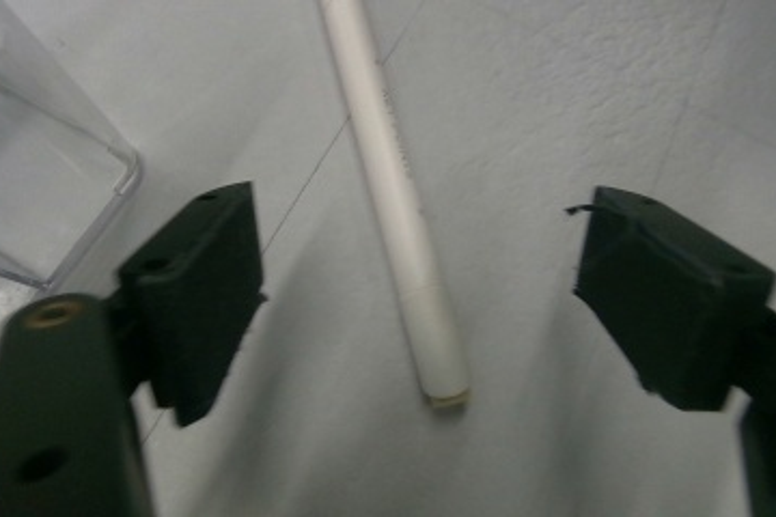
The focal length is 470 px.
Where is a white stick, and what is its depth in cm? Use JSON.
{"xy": [425, 311], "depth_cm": 11.5}
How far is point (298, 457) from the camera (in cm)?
11.4
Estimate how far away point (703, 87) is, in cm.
15.3
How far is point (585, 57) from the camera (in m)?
0.152
